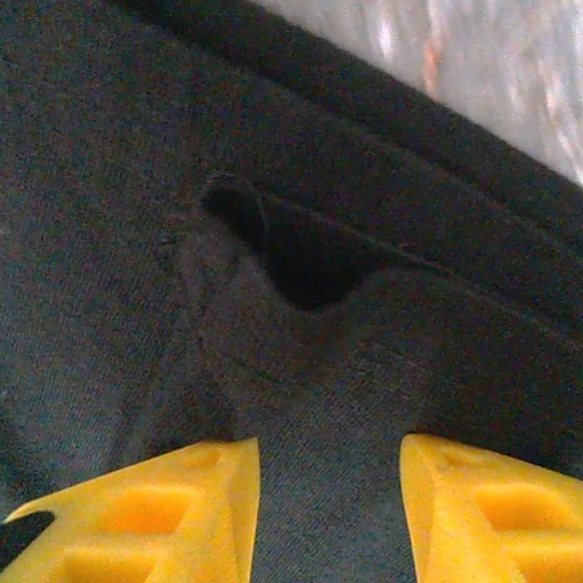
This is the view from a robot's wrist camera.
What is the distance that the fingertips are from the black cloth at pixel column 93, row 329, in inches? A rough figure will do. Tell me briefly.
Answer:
Around 2 inches to the black cloth.
